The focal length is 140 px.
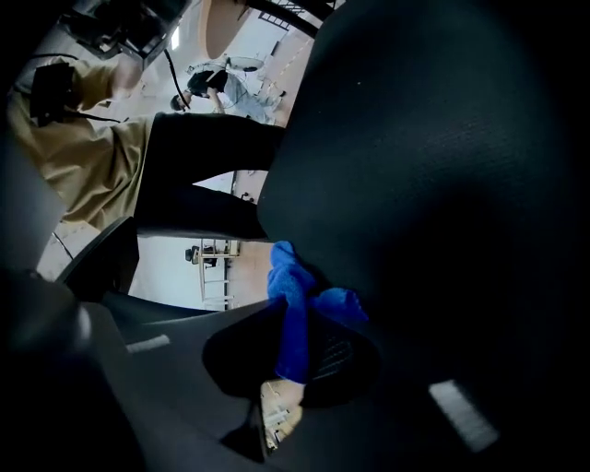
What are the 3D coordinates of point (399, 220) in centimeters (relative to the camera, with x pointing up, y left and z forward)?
(0.7, -6.5, 7.6)

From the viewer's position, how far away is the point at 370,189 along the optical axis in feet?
0.302

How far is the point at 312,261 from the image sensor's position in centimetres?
12.6

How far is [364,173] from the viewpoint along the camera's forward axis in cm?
9.6

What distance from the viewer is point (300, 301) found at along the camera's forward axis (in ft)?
0.314

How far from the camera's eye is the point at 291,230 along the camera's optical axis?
0.505 ft

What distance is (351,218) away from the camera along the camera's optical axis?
0.334 feet

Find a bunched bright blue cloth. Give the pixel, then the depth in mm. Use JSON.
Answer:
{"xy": [293, 309], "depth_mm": 92}

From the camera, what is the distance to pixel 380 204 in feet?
0.282

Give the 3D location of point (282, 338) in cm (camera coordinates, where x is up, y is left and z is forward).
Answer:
(-7.4, 0.9, 8.3)

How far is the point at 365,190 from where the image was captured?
95 mm
